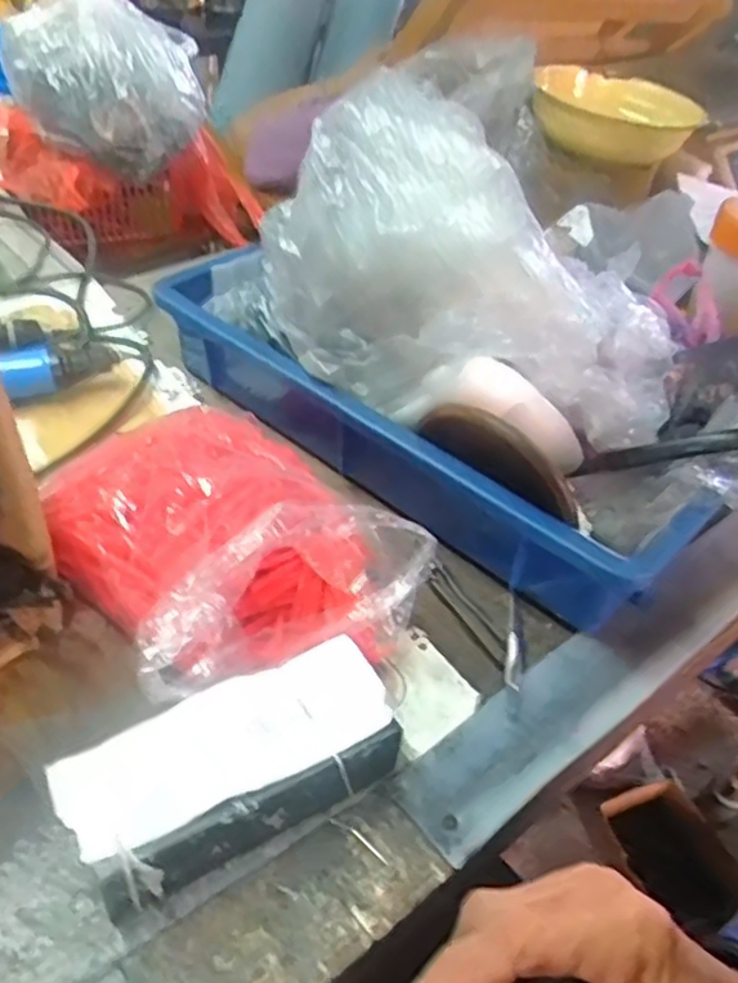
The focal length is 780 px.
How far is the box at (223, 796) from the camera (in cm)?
37.8
